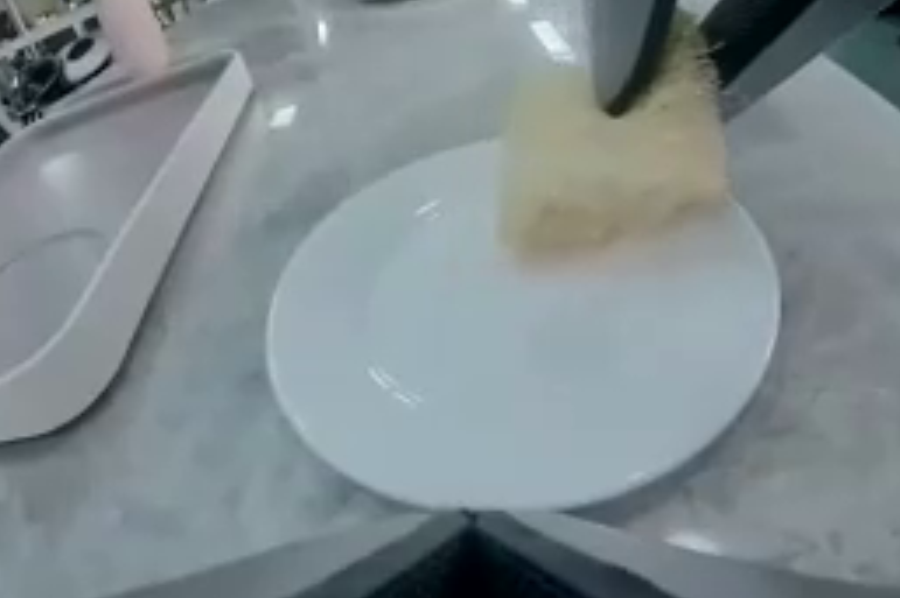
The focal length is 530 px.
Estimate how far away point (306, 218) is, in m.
0.222
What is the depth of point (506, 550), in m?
0.092
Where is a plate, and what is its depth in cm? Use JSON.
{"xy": [453, 375], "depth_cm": 13.9}
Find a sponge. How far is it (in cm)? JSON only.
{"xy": [586, 180], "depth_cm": 15.5}
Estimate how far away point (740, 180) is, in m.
0.187
